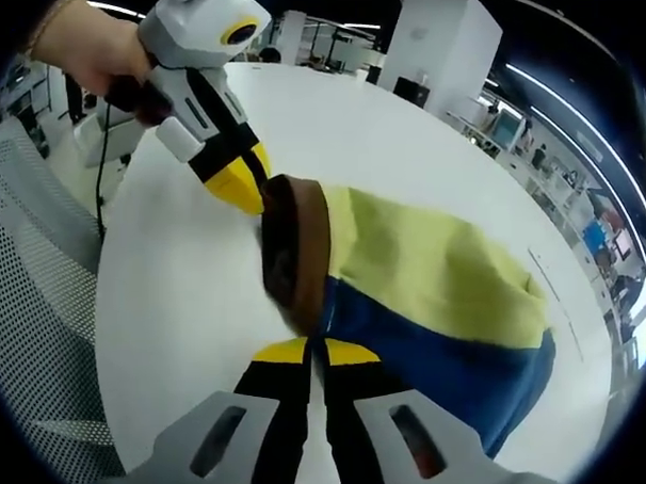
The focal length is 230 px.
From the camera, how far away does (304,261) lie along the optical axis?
125 millimetres

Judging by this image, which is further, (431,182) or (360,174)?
(431,182)

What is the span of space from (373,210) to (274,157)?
168 millimetres

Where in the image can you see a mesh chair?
(33, 337)

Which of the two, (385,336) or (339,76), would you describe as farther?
(339,76)

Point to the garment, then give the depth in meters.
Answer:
(428, 293), 0.107 meters

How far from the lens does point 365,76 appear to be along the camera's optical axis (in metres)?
1.162

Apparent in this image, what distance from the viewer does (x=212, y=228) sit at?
163 mm

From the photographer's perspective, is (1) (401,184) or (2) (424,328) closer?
(2) (424,328)

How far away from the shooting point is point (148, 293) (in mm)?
114

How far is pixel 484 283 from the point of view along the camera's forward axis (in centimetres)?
9.6

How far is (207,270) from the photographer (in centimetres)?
13.9

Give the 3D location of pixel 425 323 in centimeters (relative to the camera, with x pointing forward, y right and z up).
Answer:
(10.1, 5.2, -4.1)

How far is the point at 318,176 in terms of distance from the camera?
0.802 ft

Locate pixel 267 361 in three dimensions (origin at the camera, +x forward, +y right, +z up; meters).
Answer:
(0.079, -0.022, -0.048)

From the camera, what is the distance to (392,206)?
0.441ft

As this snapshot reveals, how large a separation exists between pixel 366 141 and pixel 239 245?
303 millimetres

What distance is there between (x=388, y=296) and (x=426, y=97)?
2.854m

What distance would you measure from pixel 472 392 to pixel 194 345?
14.8 cm
